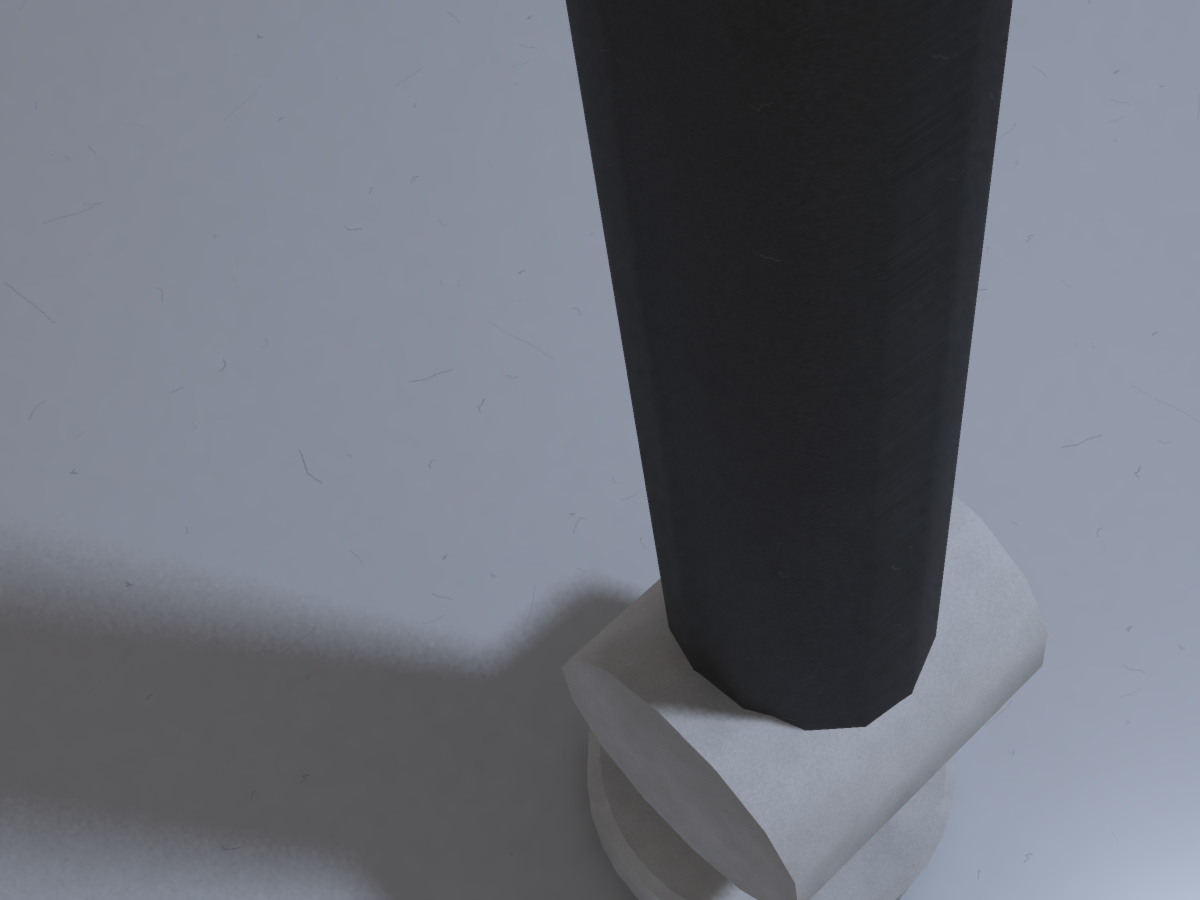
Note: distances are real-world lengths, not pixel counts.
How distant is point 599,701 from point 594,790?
0.315ft

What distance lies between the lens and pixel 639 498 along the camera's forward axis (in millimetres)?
663

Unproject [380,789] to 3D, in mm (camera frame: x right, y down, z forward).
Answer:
(-77, 119, 614)

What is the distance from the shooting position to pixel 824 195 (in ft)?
0.915

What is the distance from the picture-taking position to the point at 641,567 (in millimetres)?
651

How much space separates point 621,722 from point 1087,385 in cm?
28.6

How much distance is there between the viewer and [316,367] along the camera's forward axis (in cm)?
68.6

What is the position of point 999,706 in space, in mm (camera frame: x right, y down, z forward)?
(114, 73, 500)

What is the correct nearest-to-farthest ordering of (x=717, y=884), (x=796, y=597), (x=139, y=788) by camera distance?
(x=796, y=597) → (x=717, y=884) → (x=139, y=788)

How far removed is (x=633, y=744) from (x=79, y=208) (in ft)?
1.182

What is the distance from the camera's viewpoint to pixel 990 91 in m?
0.288

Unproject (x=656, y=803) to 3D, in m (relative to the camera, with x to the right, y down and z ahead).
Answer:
(0.017, 0.106, 0.527)

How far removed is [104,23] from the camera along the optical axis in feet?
2.482

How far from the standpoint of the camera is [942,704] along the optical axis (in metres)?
0.474

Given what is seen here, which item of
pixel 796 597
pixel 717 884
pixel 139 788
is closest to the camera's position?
pixel 796 597

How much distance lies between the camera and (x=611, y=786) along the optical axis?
22.83 inches

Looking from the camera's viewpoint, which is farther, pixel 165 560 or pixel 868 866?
pixel 165 560

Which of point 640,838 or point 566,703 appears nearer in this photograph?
point 640,838

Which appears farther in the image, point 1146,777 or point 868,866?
point 1146,777

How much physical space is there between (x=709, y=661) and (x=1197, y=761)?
0.858 feet

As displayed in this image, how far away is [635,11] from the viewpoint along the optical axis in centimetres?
25.7

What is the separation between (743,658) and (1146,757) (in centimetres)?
25.8

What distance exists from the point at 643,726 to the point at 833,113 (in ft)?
0.811
